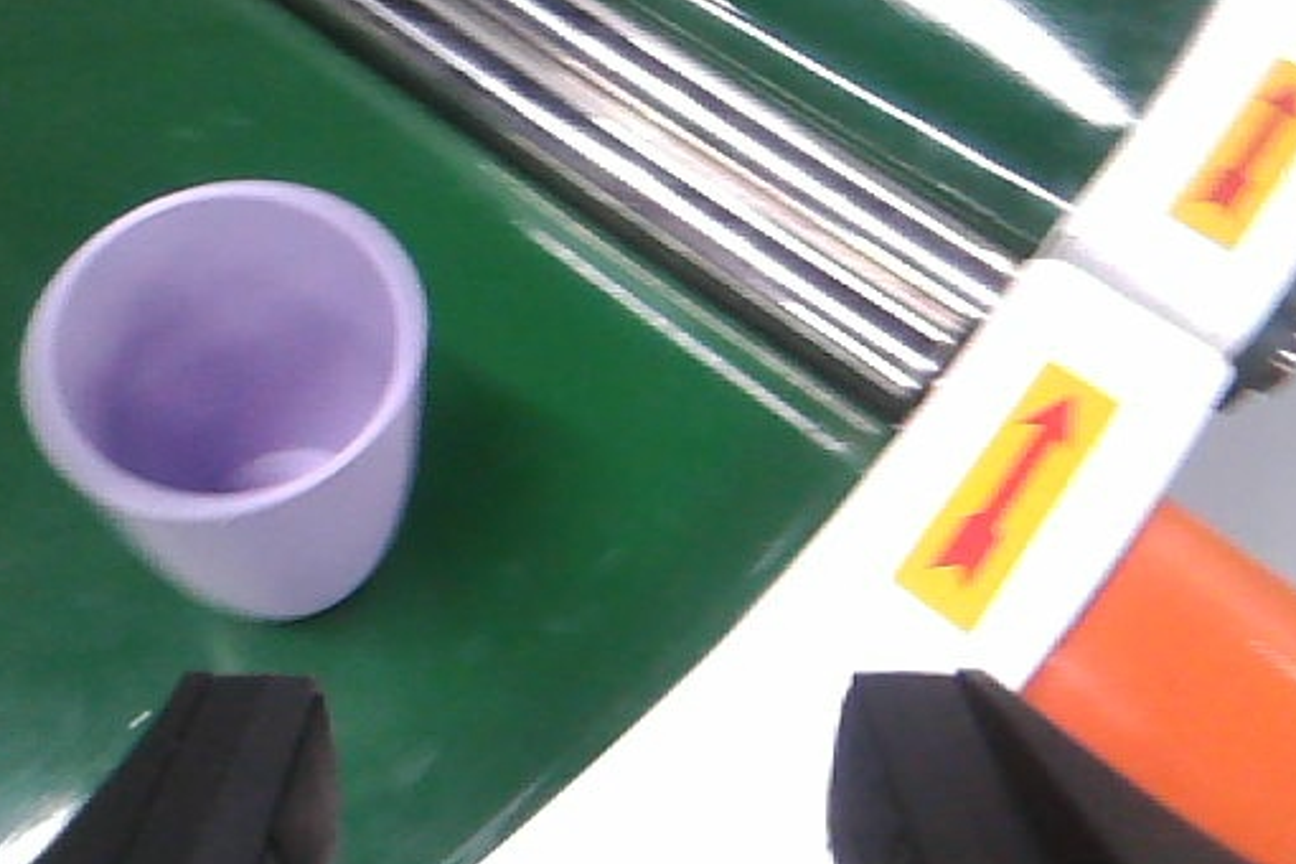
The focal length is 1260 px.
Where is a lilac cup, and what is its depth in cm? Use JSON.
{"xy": [227, 351], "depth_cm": 31.9}
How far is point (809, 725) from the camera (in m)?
0.296
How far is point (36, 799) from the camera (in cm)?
31.7
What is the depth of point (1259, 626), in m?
0.333
